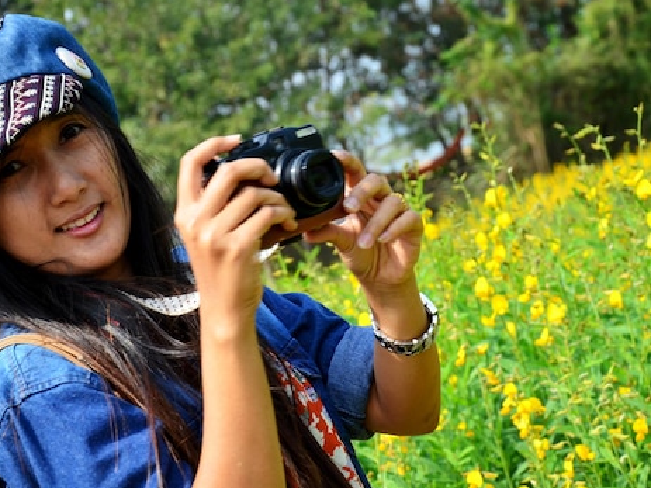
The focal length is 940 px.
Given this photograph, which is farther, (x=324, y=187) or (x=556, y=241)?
(x=556, y=241)

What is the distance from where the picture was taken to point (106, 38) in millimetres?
9650

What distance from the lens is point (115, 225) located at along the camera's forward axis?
3.75 ft

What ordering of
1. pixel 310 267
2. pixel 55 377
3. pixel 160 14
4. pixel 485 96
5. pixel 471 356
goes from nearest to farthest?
pixel 55 377
pixel 471 356
pixel 310 267
pixel 160 14
pixel 485 96

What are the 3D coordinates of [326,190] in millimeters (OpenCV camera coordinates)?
(1, -54, 958)

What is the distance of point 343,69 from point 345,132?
663 centimetres

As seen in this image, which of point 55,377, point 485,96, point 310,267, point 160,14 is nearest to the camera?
point 55,377

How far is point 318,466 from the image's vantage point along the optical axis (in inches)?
43.0

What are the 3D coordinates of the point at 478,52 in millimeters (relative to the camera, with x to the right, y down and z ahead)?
(2134, -2664, 13161)

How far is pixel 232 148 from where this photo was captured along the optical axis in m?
0.94

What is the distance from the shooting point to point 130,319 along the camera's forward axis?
3.47 ft

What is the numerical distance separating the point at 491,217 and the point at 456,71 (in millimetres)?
11750

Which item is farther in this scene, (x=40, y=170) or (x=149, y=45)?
(x=149, y=45)

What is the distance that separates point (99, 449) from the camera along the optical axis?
906mm

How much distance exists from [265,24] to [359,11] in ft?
8.41

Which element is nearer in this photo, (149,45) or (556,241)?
(556,241)

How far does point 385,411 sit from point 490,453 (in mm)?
858

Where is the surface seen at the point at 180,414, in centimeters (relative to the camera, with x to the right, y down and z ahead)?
(-15, 18, 100)

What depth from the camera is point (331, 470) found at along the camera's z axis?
3.60ft

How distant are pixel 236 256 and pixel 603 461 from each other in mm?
1110

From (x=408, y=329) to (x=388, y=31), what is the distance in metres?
20.4

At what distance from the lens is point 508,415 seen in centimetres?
209

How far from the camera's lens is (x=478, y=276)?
230 cm
